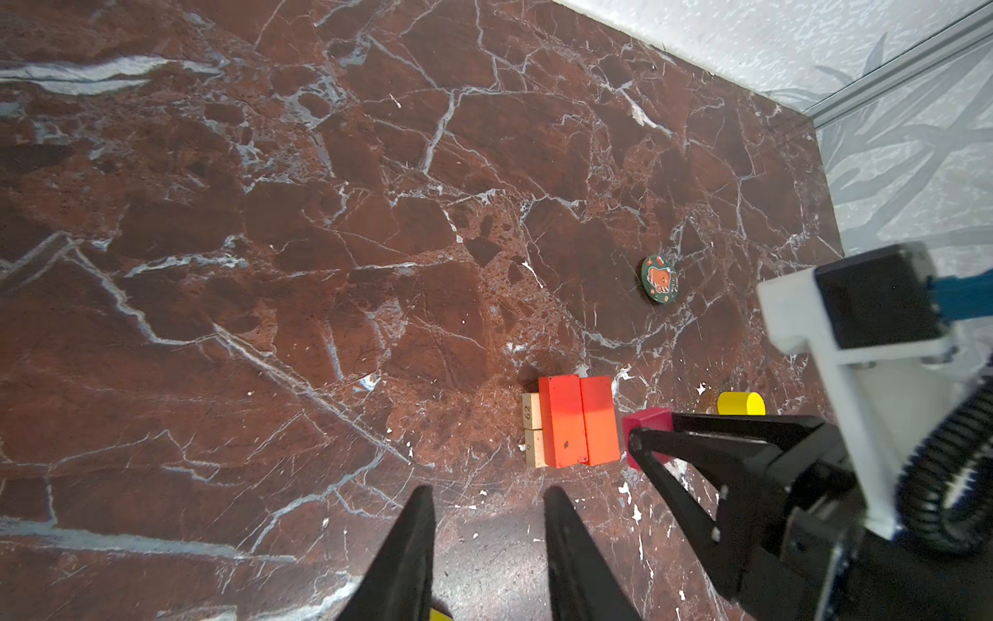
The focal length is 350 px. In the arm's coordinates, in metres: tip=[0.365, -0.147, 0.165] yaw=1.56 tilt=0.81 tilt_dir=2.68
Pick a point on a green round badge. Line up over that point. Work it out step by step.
Green round badge: pixel (657, 270)
Going straight down, the gripper lands at: (392, 448)
Error right in the image ≈ 0.253 m
Error up in the image ≈ 0.150 m
Image right, in the arm's axes = (cos(yaw), sin(yaw)) = (cos(1.56), sin(1.56)) = (0.011, 1.000)
Image up, in the arm's axes = (-sin(yaw), cos(yaw)) = (-1.000, 0.011)
Move = error right · image right + error up · image up = 0.253 · (0.011, 1.000) + 0.150 · (-1.000, 0.011) = (-0.147, 0.255) m
Goal = tip + move = (0.365, -0.147) + (-0.147, 0.255) = (0.218, 0.108) m
Distance to move = √((-0.147)² + 0.255²) = 0.294 m
Lined up already (within 0.02 m)? 0.294 ≥ 0.02, so no
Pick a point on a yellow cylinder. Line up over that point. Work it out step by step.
Yellow cylinder: pixel (736, 404)
Going straight down, the gripper lands at: (392, 448)
Error right in the image ≈ 0.338 m
Error up in the image ≈ 0.025 m
Image right, in the arm's axes = (cos(yaw), sin(yaw)) = (cos(1.56), sin(1.56)) = (0.011, 1.000)
Image up, in the arm's axes = (-sin(yaw), cos(yaw)) = (-1.000, 0.011)
Move = error right · image right + error up · image up = 0.338 · (0.011, 1.000) + 0.025 · (-1.000, 0.011) = (-0.021, 0.338) m
Goal = tip + move = (0.365, -0.147) + (-0.021, 0.338) = (0.344, 0.191) m
Distance to move = √((-0.021)² + 0.338²) = 0.339 m
Lined up already (within 0.02 m)? 0.339 ≥ 0.02, so no
